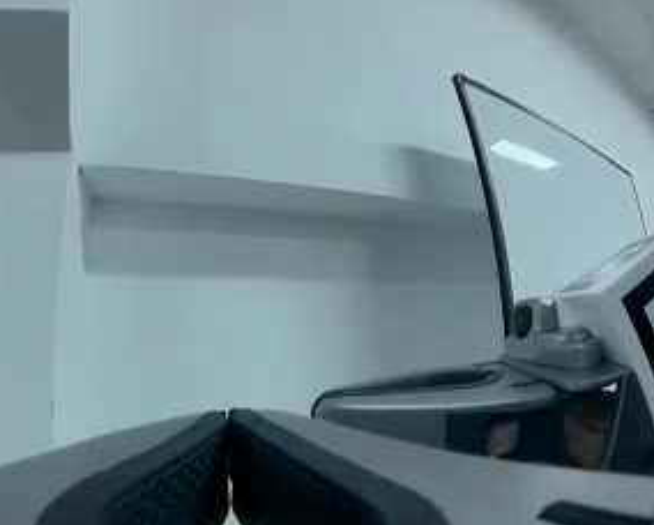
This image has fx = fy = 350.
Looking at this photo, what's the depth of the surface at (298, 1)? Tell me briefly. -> Approximately 28.8 in.
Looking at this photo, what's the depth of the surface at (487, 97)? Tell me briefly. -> Approximately 29.4 in.
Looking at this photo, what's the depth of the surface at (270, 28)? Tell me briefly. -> Approximately 26.1 in.
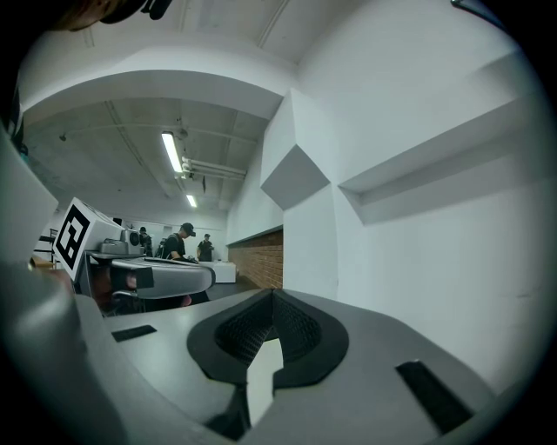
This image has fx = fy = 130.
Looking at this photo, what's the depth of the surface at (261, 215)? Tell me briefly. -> Approximately 53.4 in.
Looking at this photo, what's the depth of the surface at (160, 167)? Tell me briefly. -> Approximately 106.1 in.
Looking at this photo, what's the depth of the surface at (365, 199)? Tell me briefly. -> Approximately 20.0 in.
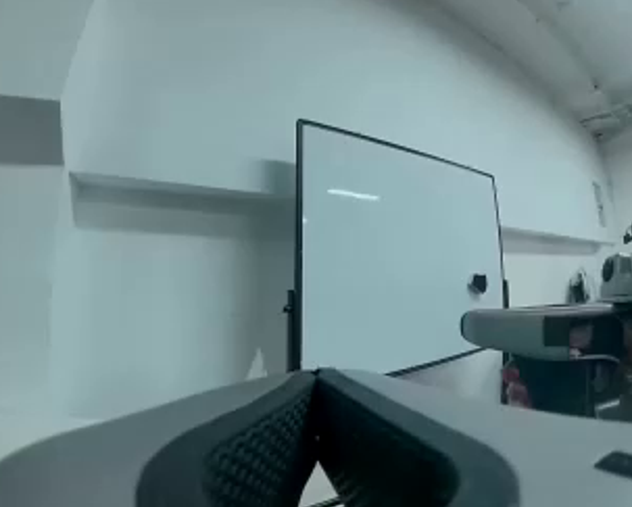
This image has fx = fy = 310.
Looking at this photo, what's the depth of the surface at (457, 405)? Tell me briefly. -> Approximately 3.3 in.
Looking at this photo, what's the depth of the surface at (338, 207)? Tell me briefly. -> Approximately 41.4 in.
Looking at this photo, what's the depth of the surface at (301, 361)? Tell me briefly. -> Approximately 36.7 in.
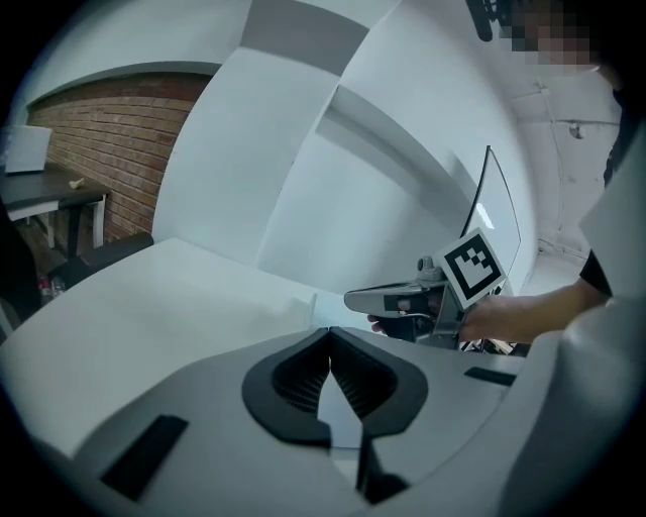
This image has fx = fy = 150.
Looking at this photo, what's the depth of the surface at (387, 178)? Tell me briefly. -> Approximately 26.3 in.
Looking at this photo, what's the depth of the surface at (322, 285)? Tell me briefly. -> Approximately 30.5 in.
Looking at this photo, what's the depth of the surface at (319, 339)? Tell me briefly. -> Approximately 3.6 in.
